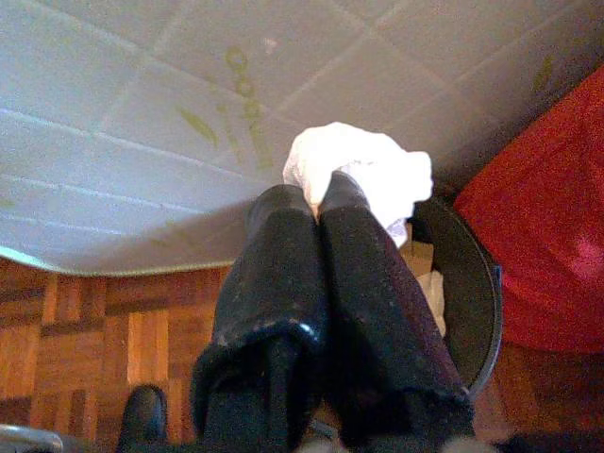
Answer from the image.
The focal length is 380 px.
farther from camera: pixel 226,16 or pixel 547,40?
pixel 547,40
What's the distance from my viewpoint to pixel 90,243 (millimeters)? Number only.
545
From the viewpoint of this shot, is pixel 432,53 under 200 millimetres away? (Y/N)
N.
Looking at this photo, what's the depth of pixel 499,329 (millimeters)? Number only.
406
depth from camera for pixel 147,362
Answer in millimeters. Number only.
703
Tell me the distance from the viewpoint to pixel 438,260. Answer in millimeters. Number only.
502
